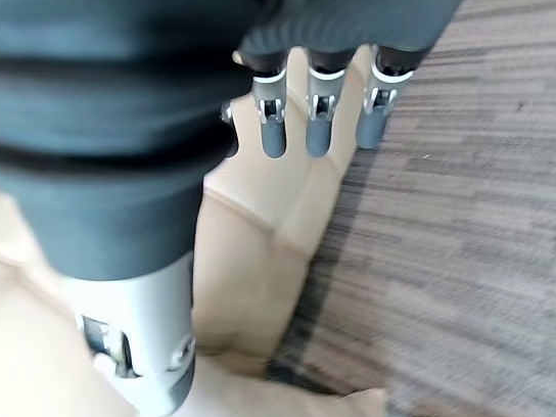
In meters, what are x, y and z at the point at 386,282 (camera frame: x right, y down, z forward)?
(0.207, 0.142, 0.631)

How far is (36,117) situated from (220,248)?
361 mm

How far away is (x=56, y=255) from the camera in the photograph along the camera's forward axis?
2.33 inches

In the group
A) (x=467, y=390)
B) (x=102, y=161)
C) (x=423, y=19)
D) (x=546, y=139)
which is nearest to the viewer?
(x=102, y=161)

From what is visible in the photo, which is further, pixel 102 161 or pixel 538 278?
pixel 538 278

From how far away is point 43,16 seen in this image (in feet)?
0.122

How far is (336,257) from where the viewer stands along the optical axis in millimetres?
689

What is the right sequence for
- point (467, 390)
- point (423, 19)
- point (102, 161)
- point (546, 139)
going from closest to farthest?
1. point (102, 161)
2. point (423, 19)
3. point (467, 390)
4. point (546, 139)

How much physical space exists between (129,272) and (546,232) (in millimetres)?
690

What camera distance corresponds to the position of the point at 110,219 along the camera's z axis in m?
0.054

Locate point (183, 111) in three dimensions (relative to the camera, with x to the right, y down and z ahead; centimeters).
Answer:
(-1.5, -1.5, 5.1)

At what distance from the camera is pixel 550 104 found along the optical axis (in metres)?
0.653

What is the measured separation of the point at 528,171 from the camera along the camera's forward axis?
2.027 feet

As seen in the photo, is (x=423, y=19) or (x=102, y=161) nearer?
(x=102, y=161)

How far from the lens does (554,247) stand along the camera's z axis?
1.810ft

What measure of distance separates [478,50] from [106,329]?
0.932 meters

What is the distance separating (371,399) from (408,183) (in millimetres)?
419

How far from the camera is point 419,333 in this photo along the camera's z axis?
0.576m

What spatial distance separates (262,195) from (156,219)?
39.0 cm

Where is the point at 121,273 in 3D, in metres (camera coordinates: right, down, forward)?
(-0.032, 0.013, 0.064)

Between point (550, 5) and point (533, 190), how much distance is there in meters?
0.455

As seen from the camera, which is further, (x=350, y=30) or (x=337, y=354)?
(x=337, y=354)

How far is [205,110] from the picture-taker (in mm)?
57
